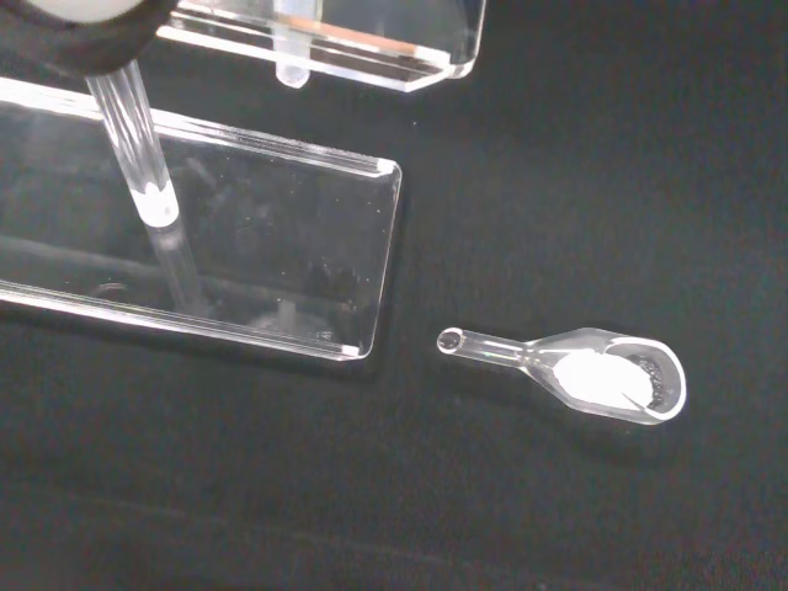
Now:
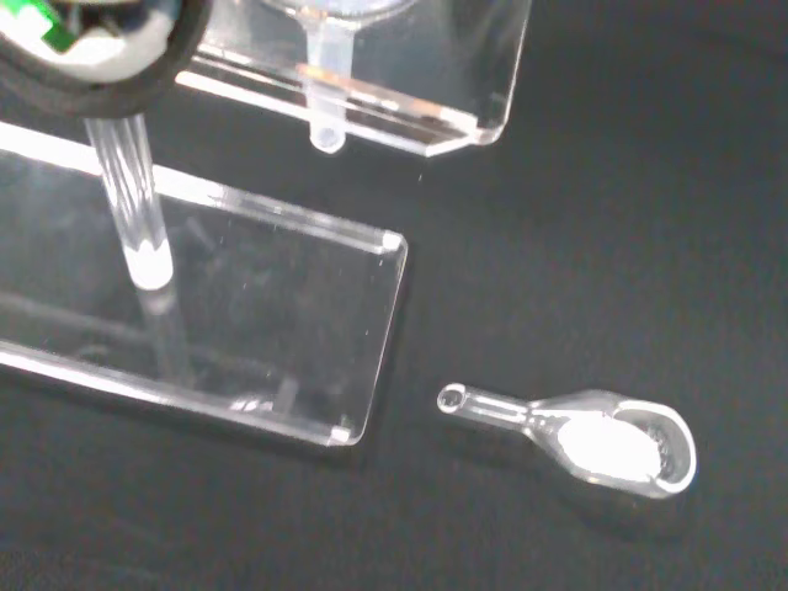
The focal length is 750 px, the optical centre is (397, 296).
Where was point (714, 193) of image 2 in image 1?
[711, 122]
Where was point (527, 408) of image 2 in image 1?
[523, 347]
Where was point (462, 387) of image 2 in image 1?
[459, 330]
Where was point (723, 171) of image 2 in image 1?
[720, 99]
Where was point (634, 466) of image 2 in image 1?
[627, 396]
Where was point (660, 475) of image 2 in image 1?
[652, 404]
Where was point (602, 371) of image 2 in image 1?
[597, 307]
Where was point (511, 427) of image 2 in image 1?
[508, 365]
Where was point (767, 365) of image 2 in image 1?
[760, 294]
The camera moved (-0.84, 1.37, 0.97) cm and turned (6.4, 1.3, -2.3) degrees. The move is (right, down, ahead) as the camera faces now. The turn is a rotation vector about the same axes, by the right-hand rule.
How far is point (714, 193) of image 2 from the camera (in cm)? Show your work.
In image 1: (711, 122)
Lens distortion: small
Without the rotation = (711, 122) rotated by (-6.4, -1.3, 2.3) degrees = (691, 222)
Shift in y = 222 - 193 = 29 px
Pixels from centre = 222 - 296 = -74 px
Depth = (focal length · move down - pixels from centre · move ahead) / shift = (750 · 1.37 - (-74) · 0.97) / 29 = (1027.5 - (-71.78)) / 29 = 1099.28 / 29 = 37.9 cm
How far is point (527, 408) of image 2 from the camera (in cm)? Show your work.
In image 1: (523, 347)
Lens distortion: small
Without the rotation = (523, 347) rotated by (-6.4, -1.3, 2.3) degrees = (503, 437)
Shift in y = 437 - 408 = 29 px
Pixels from centre = 437 - 296 = 141 px
Depth = (focal length · move down - pixels from centre · move ahead) / shift = (750 · 1.37 - 141 · 0.97) / 29 = (1027.5 - 136.77) / 29 = 890.73 / 29 = 30.7 cm
